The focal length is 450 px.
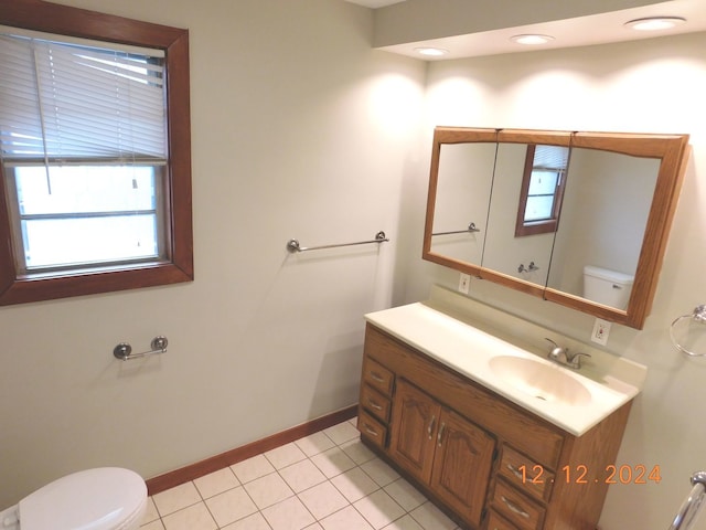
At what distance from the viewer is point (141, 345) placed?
6.36 ft

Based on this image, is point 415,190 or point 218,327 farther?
point 415,190

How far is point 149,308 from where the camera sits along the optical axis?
1.92 metres

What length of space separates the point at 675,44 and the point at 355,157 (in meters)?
1.41

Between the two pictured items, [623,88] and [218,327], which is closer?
[623,88]

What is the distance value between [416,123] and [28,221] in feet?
6.37

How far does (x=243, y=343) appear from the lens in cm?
225

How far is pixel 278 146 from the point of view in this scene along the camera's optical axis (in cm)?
213

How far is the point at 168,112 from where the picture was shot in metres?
1.78

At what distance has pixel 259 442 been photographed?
96.5 inches

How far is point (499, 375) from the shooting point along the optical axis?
2008 millimetres

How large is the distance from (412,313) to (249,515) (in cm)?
124

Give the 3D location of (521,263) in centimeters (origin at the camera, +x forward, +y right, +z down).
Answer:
(212, 79, -1)

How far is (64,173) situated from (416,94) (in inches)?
70.8

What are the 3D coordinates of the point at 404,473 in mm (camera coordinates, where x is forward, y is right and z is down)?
(2354, 268, 1085)

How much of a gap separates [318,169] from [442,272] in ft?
3.03

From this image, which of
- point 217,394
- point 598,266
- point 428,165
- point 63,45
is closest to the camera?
point 63,45

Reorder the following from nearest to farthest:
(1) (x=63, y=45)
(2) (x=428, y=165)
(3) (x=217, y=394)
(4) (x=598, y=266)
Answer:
1. (1) (x=63, y=45)
2. (4) (x=598, y=266)
3. (3) (x=217, y=394)
4. (2) (x=428, y=165)

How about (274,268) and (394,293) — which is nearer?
(274,268)

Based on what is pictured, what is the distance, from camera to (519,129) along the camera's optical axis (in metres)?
2.08

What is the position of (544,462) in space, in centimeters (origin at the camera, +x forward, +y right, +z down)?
(164, 69, 71)

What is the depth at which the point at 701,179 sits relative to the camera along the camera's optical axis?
5.23ft

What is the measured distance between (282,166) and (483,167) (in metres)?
1.00
